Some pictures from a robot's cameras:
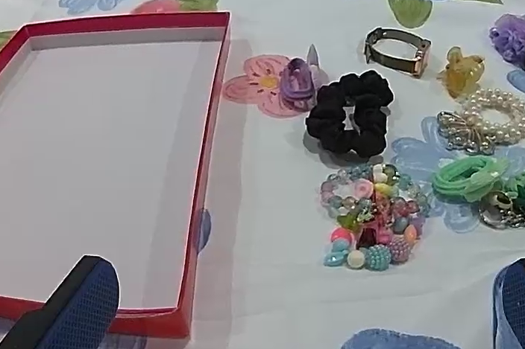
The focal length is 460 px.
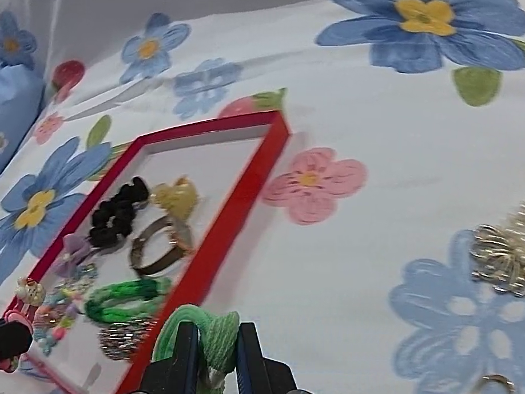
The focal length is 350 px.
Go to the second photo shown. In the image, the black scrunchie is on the left.
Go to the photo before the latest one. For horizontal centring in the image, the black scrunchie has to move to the left.
